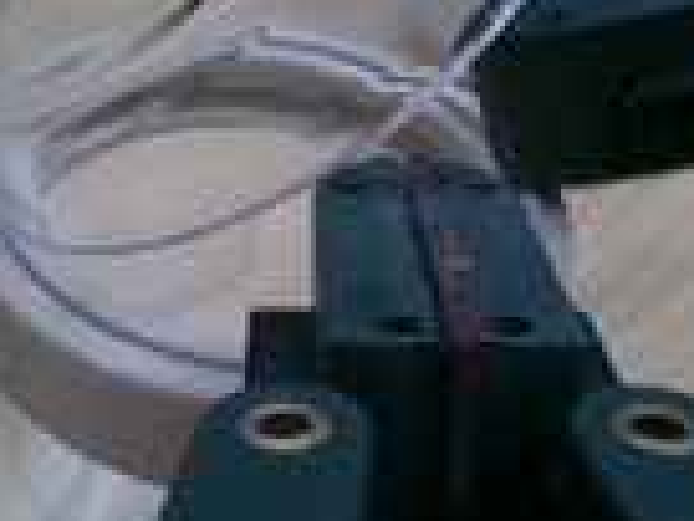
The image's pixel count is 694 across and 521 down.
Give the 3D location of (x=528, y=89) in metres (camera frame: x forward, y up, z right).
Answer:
(0.130, 0.020, 0.021)

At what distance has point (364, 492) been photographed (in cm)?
6.6

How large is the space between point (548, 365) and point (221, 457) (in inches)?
0.97

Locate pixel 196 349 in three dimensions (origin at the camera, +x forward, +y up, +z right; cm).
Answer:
(10.8, -0.9, -1.5)

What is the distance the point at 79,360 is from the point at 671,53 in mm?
74

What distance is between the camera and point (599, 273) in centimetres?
28.8

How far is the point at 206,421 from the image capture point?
0.071 meters

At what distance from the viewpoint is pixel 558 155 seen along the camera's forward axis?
0.134 m

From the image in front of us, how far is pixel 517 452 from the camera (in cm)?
8.0

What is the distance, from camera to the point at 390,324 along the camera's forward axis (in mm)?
83

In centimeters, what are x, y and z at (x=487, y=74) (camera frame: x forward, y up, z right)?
(13.1, 2.2, 1.7)

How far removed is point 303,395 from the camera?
7.4 cm

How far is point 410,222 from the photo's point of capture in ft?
0.323

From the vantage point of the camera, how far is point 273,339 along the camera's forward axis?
8.9cm

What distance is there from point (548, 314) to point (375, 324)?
0.042 feet

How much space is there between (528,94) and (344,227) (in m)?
0.044
